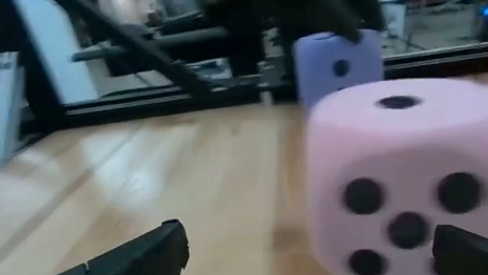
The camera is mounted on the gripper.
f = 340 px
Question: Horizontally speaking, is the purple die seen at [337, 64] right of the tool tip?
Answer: Yes.

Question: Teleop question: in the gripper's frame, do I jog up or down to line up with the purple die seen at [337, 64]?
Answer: Move up.

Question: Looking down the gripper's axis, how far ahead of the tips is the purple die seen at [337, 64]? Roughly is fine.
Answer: Around 25 cm forward.

